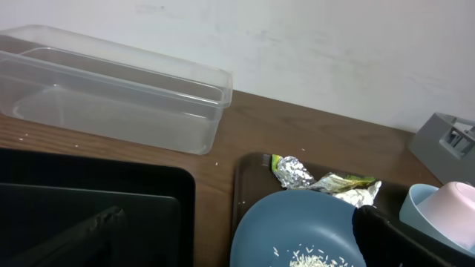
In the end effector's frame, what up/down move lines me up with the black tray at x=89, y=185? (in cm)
Go 9.6 cm down.

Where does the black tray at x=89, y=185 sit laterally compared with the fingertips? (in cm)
16.7 cm to the left, approximately.

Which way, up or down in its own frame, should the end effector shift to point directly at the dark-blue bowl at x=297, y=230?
It's down in the gripper's frame.

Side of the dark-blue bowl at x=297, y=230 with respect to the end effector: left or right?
My answer: right.

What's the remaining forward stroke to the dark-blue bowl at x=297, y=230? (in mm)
138 mm or so.

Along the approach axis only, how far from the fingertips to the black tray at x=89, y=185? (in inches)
5.6 in.

